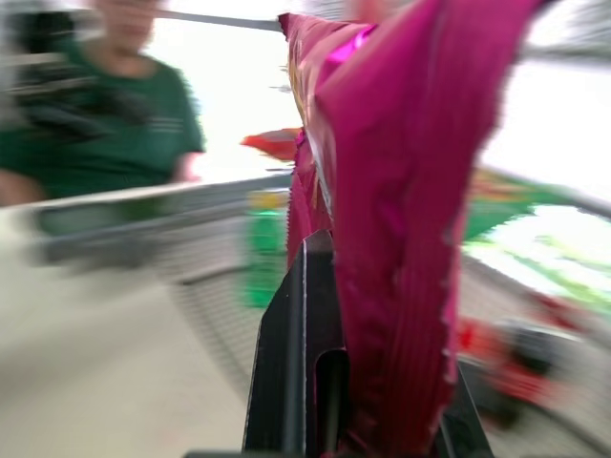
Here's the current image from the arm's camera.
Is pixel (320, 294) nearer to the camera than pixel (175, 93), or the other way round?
pixel (320, 294)
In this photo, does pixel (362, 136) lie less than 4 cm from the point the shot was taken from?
nope
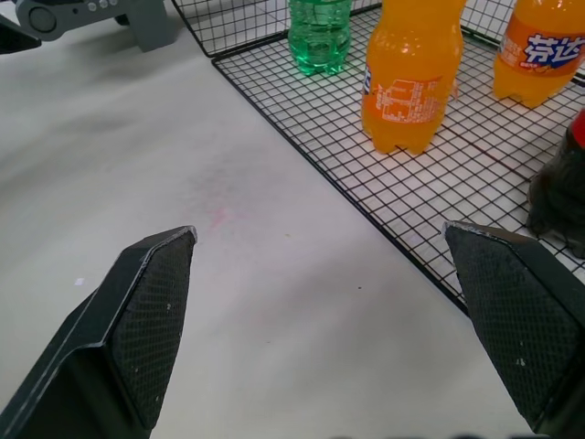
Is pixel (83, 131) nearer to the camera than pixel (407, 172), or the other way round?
pixel (407, 172)
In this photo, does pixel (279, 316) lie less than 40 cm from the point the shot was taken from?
yep
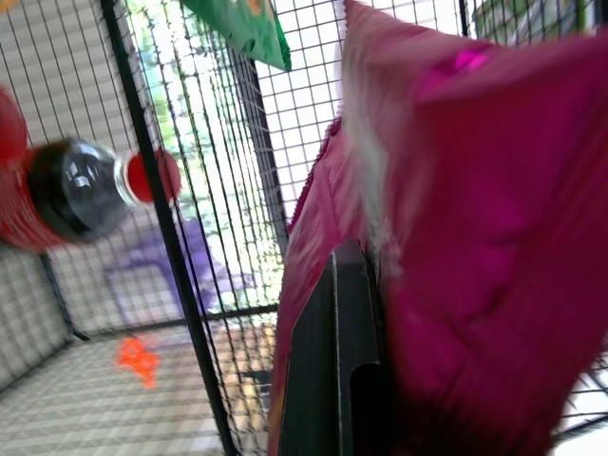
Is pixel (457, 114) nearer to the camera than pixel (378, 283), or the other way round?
pixel (457, 114)
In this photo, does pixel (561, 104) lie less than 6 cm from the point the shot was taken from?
yep
